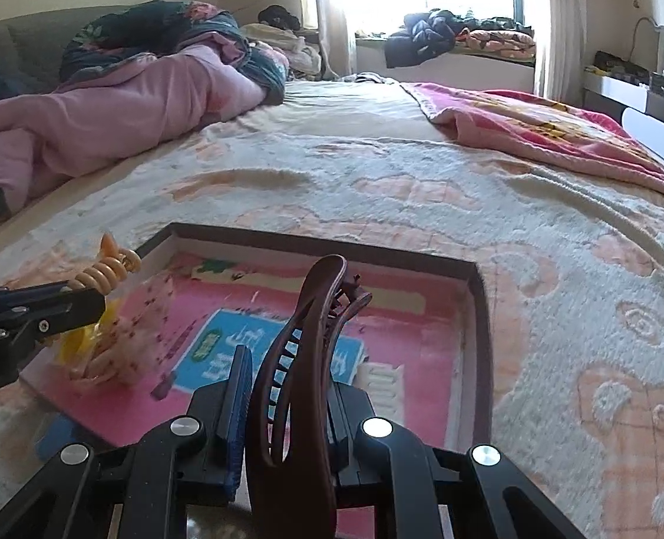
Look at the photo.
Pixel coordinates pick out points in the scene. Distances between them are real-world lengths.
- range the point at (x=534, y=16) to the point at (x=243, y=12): 2350 mm
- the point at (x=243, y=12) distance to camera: 2282 mm
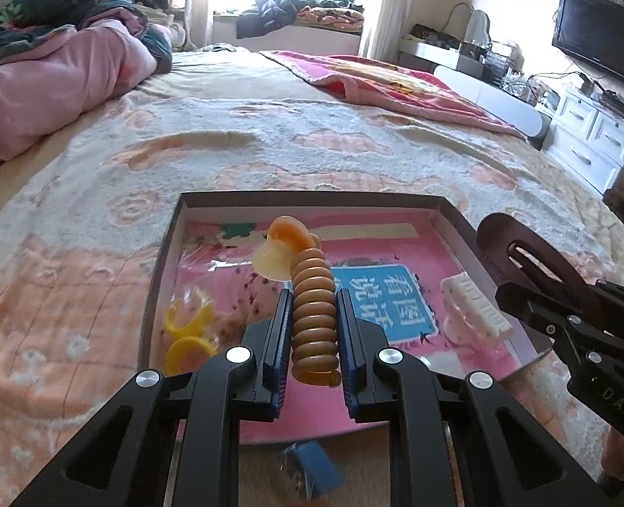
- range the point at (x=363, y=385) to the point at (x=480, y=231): 131 mm
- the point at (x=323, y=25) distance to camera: 2134 mm
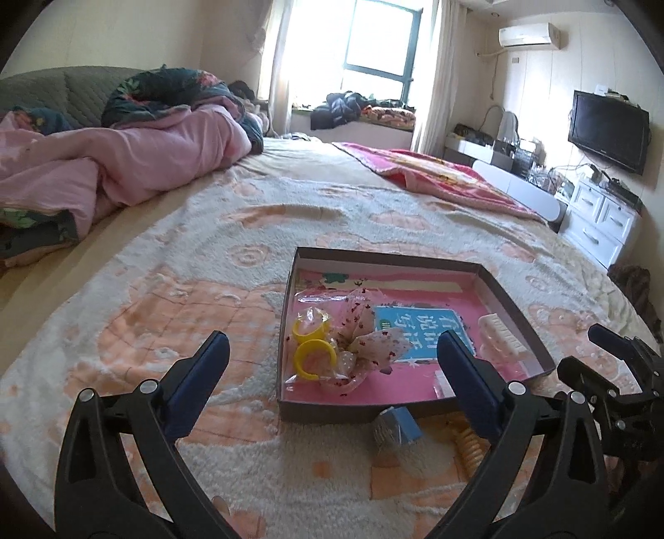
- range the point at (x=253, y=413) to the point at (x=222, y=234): 330 mm
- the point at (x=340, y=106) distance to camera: 2382 mm
